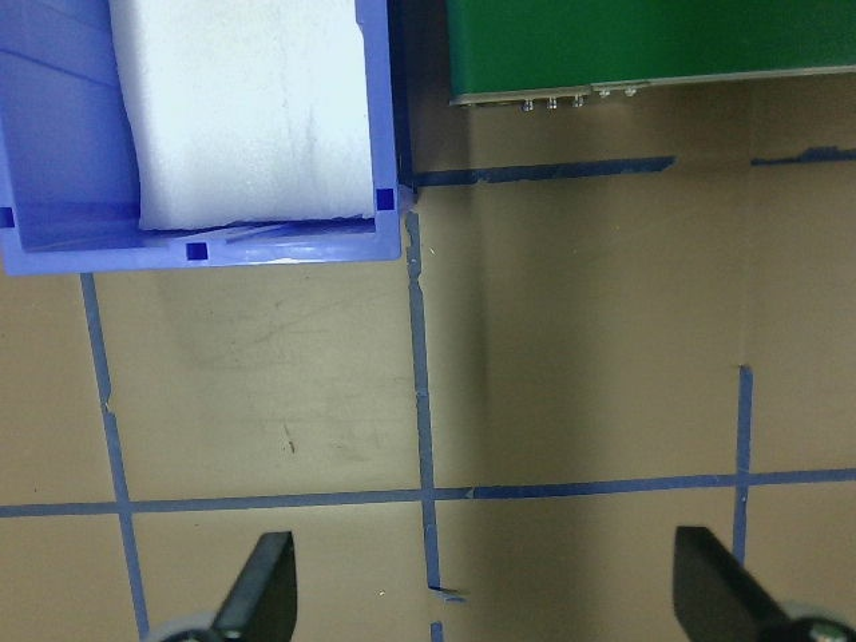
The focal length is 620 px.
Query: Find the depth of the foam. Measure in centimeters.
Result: 39.6
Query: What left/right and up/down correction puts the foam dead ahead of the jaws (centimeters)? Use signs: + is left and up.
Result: +13.3, +17.8
